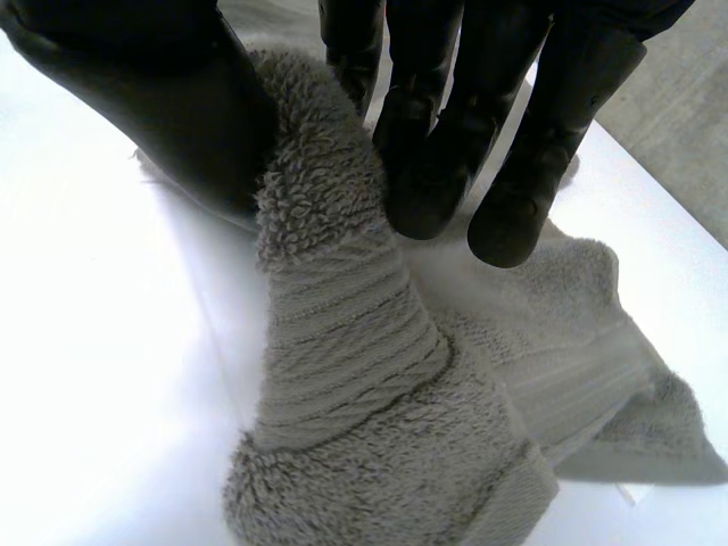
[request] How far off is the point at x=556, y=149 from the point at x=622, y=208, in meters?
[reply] 0.406 meters
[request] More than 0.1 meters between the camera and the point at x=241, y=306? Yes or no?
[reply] Yes
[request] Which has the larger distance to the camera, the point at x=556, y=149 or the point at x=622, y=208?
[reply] The point at x=622, y=208
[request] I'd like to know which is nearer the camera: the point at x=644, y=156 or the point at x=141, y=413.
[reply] The point at x=141, y=413
